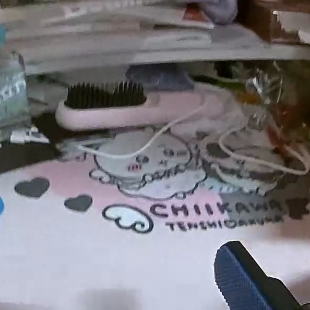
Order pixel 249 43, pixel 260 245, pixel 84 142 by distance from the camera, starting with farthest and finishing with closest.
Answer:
pixel 249 43 → pixel 84 142 → pixel 260 245

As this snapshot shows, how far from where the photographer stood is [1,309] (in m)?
0.160

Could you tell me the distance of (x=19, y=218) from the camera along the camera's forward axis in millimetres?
221

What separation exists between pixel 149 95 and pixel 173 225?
0.162 metres

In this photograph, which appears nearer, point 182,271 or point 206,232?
point 182,271

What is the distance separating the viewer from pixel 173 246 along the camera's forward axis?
22.6 centimetres

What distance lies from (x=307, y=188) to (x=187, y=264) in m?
0.168

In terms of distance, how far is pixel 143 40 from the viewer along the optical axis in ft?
1.139

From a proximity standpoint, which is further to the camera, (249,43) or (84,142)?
(249,43)

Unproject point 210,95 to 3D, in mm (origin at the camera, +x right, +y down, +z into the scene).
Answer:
(68, -70, 378)

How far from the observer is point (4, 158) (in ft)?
0.890

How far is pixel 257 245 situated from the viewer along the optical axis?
23.6 centimetres

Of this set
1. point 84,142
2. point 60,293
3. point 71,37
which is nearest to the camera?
point 60,293

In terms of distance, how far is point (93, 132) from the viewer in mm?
328

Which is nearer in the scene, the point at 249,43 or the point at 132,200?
the point at 132,200

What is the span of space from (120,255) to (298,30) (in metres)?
0.363

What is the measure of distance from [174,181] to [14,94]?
177 millimetres

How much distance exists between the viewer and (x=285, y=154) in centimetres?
34.8

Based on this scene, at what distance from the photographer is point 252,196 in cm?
28.4

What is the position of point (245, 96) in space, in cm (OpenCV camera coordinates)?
(12.2, -7.6, 41.2)

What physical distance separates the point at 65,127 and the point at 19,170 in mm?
72

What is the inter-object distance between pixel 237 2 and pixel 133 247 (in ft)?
1.275

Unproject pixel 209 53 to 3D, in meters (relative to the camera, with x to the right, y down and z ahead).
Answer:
(0.067, -0.117, 0.363)
